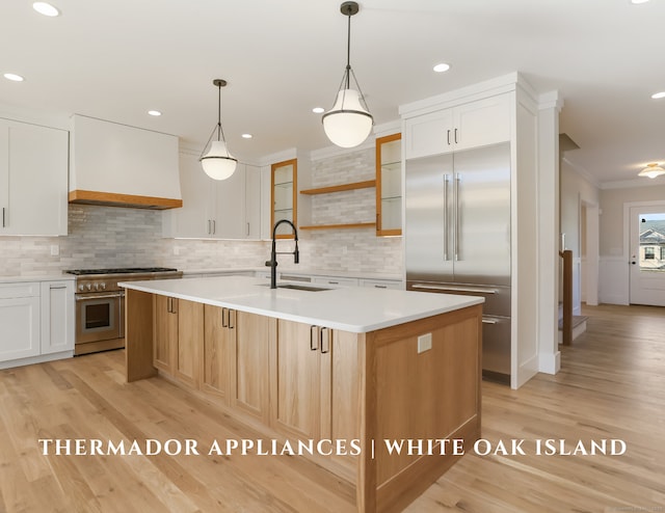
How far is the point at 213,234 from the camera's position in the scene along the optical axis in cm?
561

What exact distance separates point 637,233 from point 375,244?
6273 mm

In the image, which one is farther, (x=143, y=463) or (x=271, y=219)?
(x=271, y=219)

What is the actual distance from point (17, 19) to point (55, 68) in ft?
2.34

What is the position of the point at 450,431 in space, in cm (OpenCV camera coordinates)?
(63, 93, 211)

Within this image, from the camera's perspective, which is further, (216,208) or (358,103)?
(216,208)

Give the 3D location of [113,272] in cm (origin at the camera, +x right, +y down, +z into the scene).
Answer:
(-244, 18, 443)

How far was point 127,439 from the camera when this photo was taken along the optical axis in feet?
7.79

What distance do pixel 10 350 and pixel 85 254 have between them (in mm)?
1314

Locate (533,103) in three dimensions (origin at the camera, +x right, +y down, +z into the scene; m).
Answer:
(1.79, -1.37, 3.54)

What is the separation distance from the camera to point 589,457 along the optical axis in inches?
86.2

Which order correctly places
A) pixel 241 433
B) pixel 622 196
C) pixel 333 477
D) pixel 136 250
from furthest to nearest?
pixel 622 196
pixel 136 250
pixel 241 433
pixel 333 477

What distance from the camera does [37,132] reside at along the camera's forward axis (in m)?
4.07

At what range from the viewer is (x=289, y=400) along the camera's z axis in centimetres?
206

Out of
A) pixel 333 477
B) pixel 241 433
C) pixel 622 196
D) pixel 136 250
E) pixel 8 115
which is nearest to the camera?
pixel 333 477

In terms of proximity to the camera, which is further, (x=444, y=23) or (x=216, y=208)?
(x=216, y=208)

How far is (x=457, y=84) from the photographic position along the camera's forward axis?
3363mm

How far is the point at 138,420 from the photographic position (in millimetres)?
2656

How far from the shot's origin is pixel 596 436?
7.99 ft

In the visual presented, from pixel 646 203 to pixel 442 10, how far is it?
25.5 feet

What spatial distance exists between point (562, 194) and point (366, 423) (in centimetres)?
540

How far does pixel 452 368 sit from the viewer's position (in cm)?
211

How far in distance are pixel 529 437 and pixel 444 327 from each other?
103 centimetres
